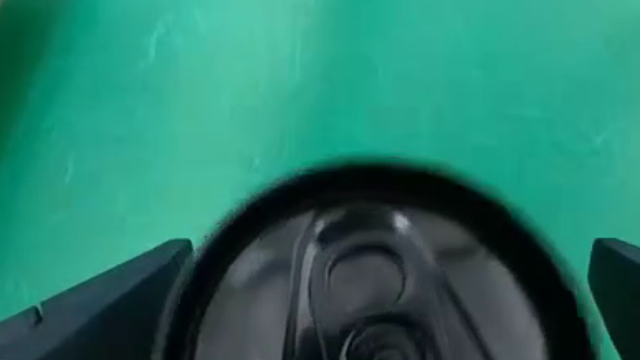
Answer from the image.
pixel (571,169) camera depth	25 cm.
pixel (442,47) depth (from camera)	27 cm.
depth at pixel (328,142)	25 cm.
line length pixel (571,169) to pixel (328,142)	12 cm.
pixel (326,32) depth	27 cm.
straight-line distance pixel (128,38) to pixel (442,47)	16 cm.
pixel (531,12) distance from lens	29 cm.
